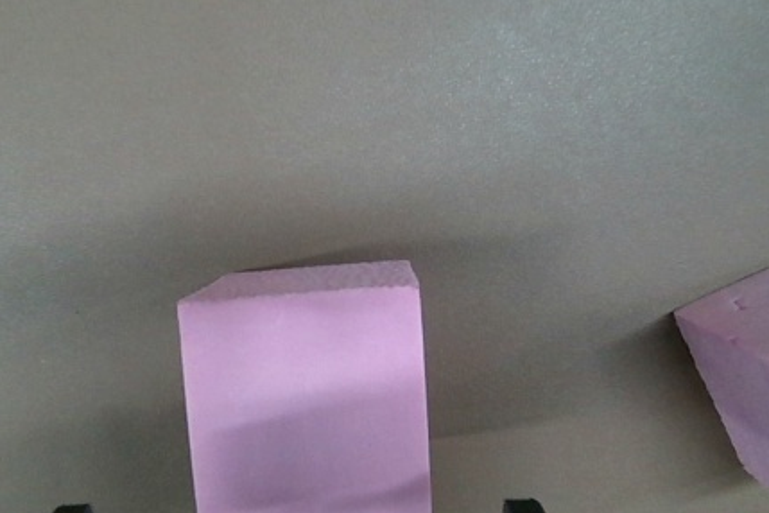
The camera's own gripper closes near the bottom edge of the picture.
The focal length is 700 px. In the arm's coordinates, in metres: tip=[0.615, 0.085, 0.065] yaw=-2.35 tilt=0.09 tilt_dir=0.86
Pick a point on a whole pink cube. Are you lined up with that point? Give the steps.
Whole pink cube: pixel (309, 400)
Spot straight below the gripper: (305, 495)
Error right in the image ≈ 0.002 m
Error up in the image ≈ 0.024 m
Image right, in the arm's axes = (cos(yaw), sin(yaw)) = (cos(-2.35), sin(-2.35)) = (-0.703, -0.711)
Image up, in the arm's axes = (-sin(yaw), cos(yaw)) = (0.711, -0.703)
Move = error right * image right + error up * image up = 0.002 * (-0.703, -0.711) + 0.024 * (0.711, -0.703) = (0.016, -0.018) m
Target = tip + move = (0.615, 0.085) + (0.016, -0.018) = (0.631, 0.067) m
Distance to move = sqrt(0.016^2 + (-0.018)^2) = 0.024 m
Lined up (within 0.02 m)? 0.024 >= 0.02, so no
